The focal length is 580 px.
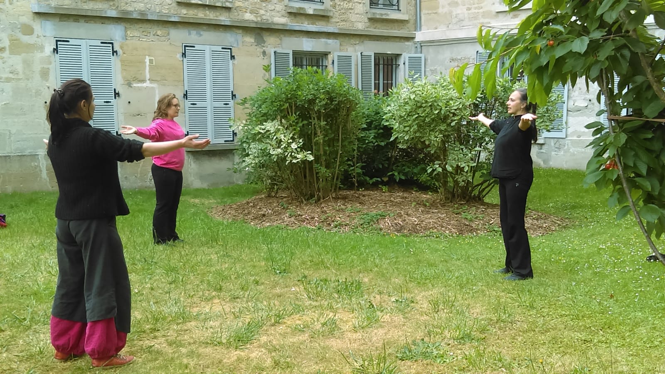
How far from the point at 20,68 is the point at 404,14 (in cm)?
1073

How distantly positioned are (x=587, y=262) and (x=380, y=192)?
5.31 m

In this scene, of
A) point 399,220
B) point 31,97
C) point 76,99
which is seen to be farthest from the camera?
point 31,97

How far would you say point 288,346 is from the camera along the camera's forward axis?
411cm

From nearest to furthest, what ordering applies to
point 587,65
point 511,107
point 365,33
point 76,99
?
point 587,65
point 76,99
point 511,107
point 365,33

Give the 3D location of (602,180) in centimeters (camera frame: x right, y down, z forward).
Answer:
(101, -2, 217)

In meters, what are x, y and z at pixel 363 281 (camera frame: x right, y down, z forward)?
(0.31, 0.94, 5.79)

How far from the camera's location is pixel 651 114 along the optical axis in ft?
6.56

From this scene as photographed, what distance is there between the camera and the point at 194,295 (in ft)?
17.5

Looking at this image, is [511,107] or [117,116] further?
[117,116]

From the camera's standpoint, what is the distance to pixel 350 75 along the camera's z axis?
16.5 meters

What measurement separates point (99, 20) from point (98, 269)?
10681 millimetres

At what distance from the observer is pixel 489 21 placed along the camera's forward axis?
1675 cm

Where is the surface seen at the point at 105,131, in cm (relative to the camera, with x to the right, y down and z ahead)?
(-146, -36, 374)

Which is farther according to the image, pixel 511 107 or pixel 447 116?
pixel 447 116

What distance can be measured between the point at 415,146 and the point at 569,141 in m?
7.05

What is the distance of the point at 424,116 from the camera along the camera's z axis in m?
9.55

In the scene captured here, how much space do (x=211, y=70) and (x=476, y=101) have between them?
7.18m

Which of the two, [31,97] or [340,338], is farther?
[31,97]

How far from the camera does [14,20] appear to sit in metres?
11.9

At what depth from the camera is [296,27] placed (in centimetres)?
1541

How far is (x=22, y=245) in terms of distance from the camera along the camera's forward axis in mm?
7266

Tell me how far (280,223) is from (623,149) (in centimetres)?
750
